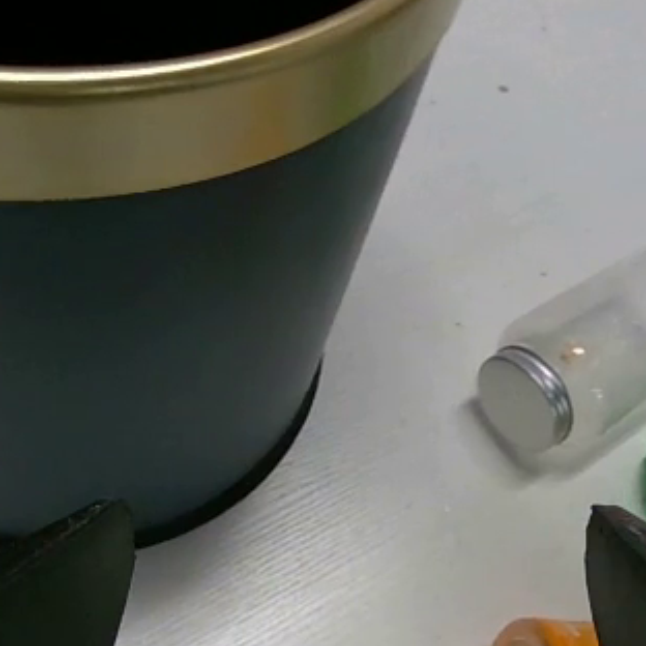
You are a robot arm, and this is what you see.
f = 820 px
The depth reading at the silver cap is 15.3 inches.
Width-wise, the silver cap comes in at 2.0 inches.
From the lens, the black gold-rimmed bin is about 6.6 inches away.
